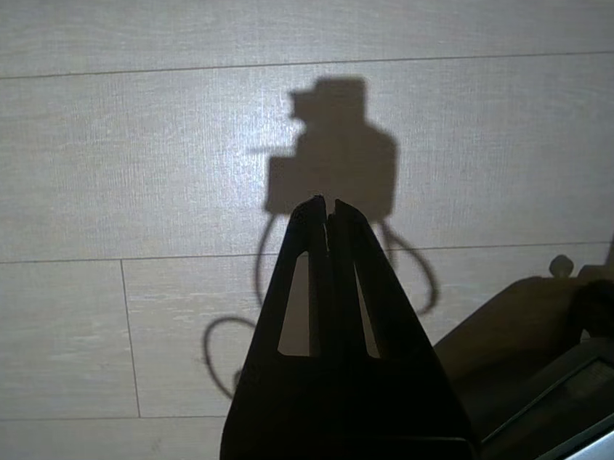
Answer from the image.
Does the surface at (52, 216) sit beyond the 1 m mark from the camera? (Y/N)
N
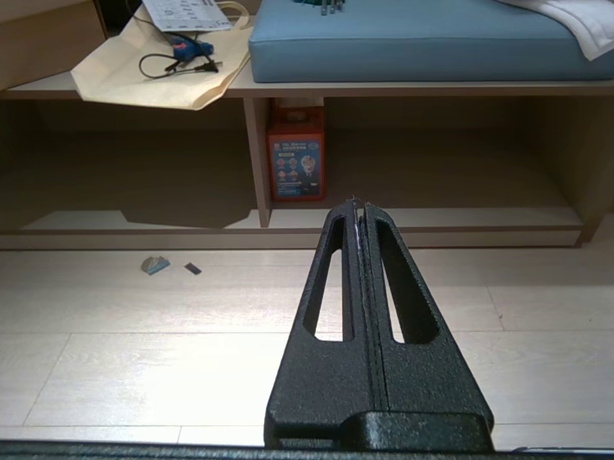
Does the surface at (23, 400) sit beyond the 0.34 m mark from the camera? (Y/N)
Y
